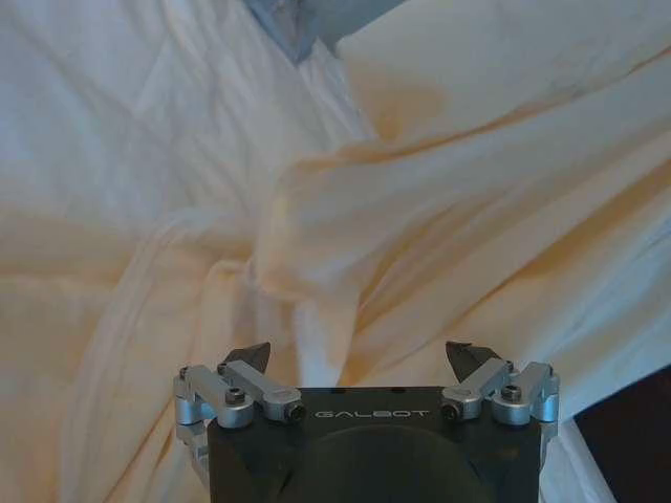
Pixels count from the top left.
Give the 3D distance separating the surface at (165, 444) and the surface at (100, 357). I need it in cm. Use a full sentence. The Euclidean distance from the surface at (165, 444) to the surface at (100, 357) measures 5.7 centimeters.
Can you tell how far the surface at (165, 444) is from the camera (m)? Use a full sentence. The distance from the camera to the surface at (165, 444) is 0.216 meters.
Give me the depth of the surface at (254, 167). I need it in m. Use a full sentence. The surface at (254, 167) has a depth from the camera of 0.492 meters.
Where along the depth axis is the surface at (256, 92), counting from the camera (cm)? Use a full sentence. The camera sees the surface at (256, 92) at a depth of 60.0 centimeters.
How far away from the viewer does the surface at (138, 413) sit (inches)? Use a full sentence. From the viewpoint of this photo, the surface at (138, 413) is 8.4 inches away.
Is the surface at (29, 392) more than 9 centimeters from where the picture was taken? Yes
